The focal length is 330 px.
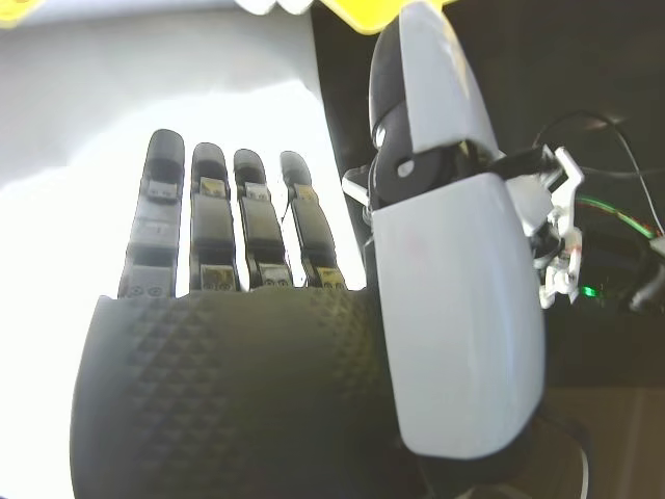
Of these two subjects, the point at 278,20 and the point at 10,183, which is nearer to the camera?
the point at 10,183

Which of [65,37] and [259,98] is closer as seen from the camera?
[65,37]

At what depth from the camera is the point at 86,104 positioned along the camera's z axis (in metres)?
0.315

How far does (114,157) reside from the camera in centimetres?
33.6

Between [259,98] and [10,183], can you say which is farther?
[259,98]

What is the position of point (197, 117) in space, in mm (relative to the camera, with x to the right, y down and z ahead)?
(-160, -176, 382)

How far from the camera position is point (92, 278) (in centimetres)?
33.5

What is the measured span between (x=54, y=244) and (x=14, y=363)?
121 mm

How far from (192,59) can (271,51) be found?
0.112 m

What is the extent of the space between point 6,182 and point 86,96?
4.38 inches

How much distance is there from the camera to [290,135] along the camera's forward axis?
0.457 m

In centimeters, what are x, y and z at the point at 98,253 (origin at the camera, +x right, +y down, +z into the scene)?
(-24.6, -1.5, 33.6)

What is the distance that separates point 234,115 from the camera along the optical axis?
0.408m

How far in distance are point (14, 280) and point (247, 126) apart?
0.981 feet

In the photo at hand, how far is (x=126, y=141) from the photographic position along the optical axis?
340 mm

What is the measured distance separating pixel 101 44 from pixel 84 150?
4.30 inches

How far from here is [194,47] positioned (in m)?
0.373

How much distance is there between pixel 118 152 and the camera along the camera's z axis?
1.106ft

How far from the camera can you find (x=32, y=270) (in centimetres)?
30.4

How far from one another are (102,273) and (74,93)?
181 mm

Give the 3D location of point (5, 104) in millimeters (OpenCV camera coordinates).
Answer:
(-296, -147, 276)
